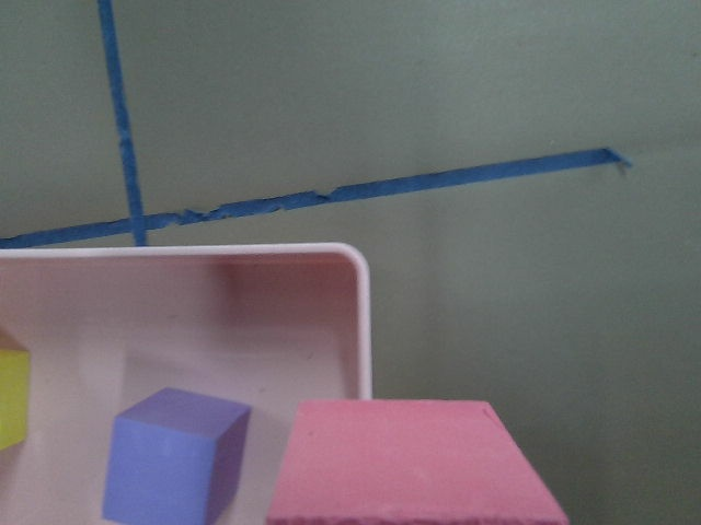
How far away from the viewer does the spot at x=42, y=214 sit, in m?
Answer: 0.35 m
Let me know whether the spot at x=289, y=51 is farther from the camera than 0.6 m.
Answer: no
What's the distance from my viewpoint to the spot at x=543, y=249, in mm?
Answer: 314 mm
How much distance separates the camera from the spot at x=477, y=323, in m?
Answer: 0.32 m
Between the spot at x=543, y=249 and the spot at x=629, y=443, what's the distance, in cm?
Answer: 13 cm
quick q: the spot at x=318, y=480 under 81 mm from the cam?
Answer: no
